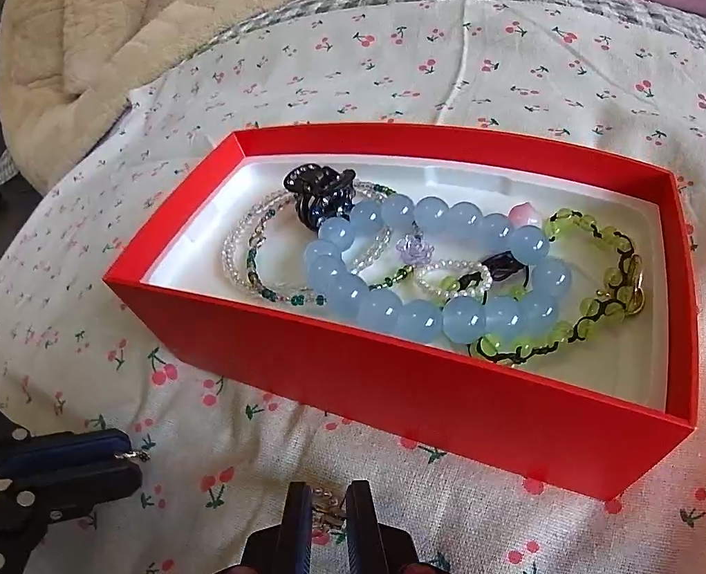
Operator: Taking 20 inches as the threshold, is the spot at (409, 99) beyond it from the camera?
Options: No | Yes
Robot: No
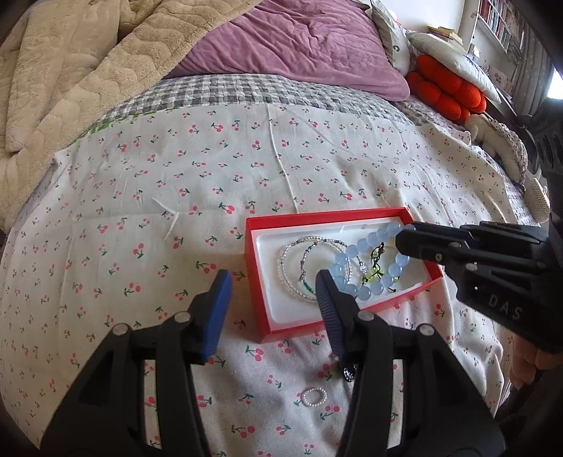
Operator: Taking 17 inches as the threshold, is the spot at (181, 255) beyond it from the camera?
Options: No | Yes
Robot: No
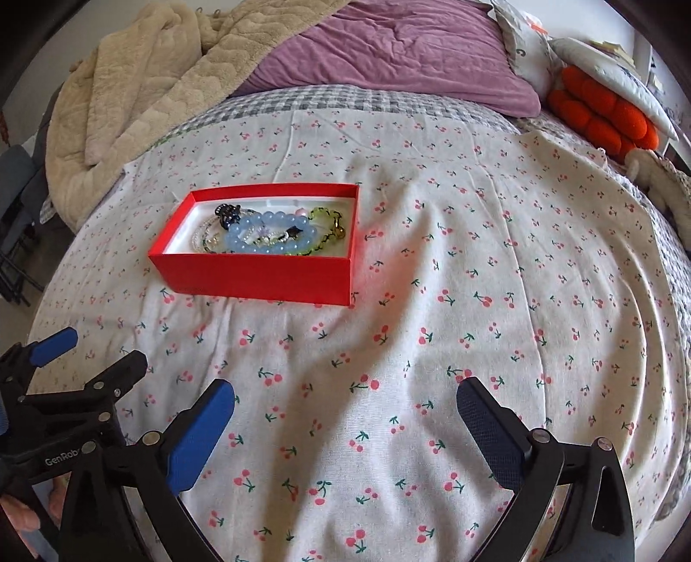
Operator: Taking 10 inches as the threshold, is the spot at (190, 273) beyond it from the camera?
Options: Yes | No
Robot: No
